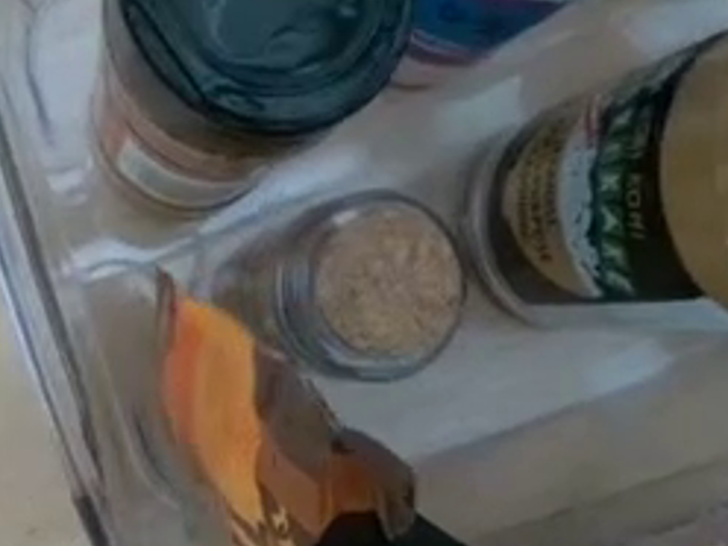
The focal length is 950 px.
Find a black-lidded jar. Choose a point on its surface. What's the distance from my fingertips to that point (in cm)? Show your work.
Where the fingertips would meet: pixel (369, 543), depth ≈ 11.0 cm
Black-lidded jar: pixel (256, 1), depth ≈ 13.1 cm
Ahead = object depth - fingertip depth = 13.1 - 11.0 = 2.1 cm
Right of the fingertips ≈ -1.3 cm
Down from the fingertips ≈ -7.1 cm
Straight-line distance = √(ahead² + right² + down²) = √(2.1² + (-1.3)² + (-7.1)²) = 7.5 cm
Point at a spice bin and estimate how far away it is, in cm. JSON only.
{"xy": [620, 438], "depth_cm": 26.9}
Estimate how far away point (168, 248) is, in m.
0.238
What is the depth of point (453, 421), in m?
0.259
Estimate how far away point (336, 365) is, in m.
0.194
